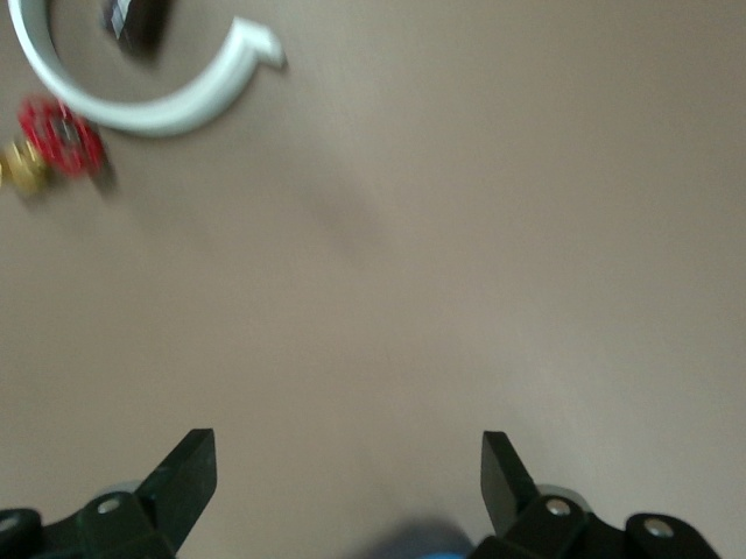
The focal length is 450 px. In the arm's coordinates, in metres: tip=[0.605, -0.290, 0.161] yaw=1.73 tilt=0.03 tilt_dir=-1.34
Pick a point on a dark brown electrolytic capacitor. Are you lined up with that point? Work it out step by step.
Dark brown electrolytic capacitor: at (135, 22)
Where the gripper would land: (370, 349)
Gap right in the image ≈ -0.150 m
Gap up in the image ≈ 0.228 m
Image right, in the arm's axes = (cos(yaw), sin(yaw)) = (cos(1.73), sin(1.73)) = (-0.159, 0.987)
Image up, in the arm's axes = (-sin(yaw), cos(yaw)) = (-0.987, -0.159)
Move = gap right · image right + gap up · image up = -0.150 · (-0.159, 0.987) + 0.228 · (-0.987, -0.159) = (-0.201, -0.184) m
Goal = tip + move = (0.605, -0.290) + (-0.201, -0.184) = (0.404, -0.474) m
Distance to move = √((-0.201)² + (-0.184)²) = 0.273 m
Lined up (within 0.02 m)? 0.273 ≥ 0.02, so no
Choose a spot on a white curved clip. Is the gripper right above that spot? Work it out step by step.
White curved clip: at (177, 113)
Where the gripper would land: (370, 349)
Gap right in the image ≈ -0.126 m
Gap up in the image ≈ 0.168 m
Image right, in the arm's axes = (cos(yaw), sin(yaw)) = (cos(1.73), sin(1.73)) = (-0.159, 0.987)
Image up, in the arm's axes = (-sin(yaw), cos(yaw)) = (-0.987, -0.159)
Move = gap right · image right + gap up · image up = -0.126 · (-0.159, 0.987) + 0.168 · (-0.987, -0.159) = (-0.146, -0.151) m
Goal = tip + move = (0.605, -0.290) + (-0.146, -0.151) = (0.459, -0.441) m
Distance to move = √((-0.146)² + (-0.151)²) = 0.210 m
Lined up (within 0.02 m)? 0.210 ≥ 0.02, so no
